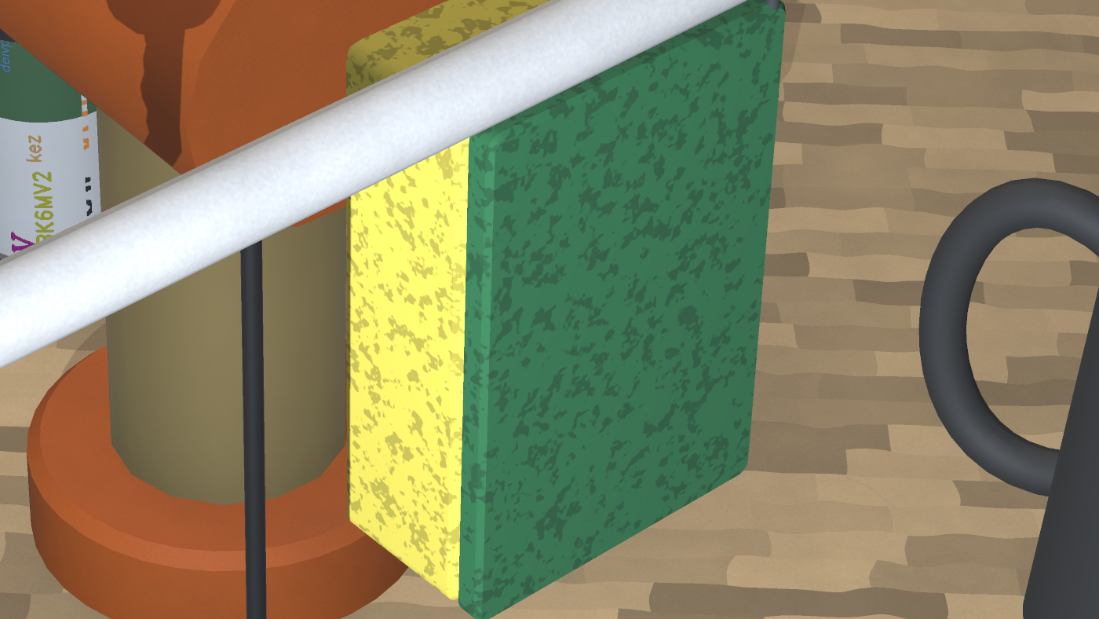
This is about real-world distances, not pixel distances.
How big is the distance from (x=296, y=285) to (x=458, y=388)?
0.421 meters

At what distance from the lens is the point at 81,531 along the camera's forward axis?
1.044m

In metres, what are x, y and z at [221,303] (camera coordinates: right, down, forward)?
(-0.090, -0.002, 1.007)

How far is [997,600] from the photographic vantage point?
42.63 inches

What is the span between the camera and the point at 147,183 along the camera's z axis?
99.0 cm

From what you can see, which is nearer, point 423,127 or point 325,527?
point 423,127

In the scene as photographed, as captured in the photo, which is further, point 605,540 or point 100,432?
point 100,432

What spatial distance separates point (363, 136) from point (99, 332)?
65.2 cm

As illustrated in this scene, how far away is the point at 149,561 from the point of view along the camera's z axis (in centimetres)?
103.5

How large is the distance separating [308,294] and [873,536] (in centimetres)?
20.0

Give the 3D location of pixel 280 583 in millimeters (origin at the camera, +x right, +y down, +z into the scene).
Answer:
(-77, 78, 1040)

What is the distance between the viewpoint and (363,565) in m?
1.055

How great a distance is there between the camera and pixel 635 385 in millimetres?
619

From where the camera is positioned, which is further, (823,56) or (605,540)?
(823,56)

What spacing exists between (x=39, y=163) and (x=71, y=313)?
2.151ft

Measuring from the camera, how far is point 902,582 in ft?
3.569

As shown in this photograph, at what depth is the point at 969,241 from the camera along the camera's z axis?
0.730 meters

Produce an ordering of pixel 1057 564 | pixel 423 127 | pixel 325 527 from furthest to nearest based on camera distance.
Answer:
1. pixel 325 527
2. pixel 1057 564
3. pixel 423 127

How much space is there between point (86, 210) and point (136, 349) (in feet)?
0.475

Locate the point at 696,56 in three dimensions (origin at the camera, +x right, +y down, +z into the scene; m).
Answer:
(0.024, -0.041, 0.587)

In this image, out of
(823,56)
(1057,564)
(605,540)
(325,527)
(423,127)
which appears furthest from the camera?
(823,56)

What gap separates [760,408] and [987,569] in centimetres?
9.9

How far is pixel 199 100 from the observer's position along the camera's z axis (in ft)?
3.058
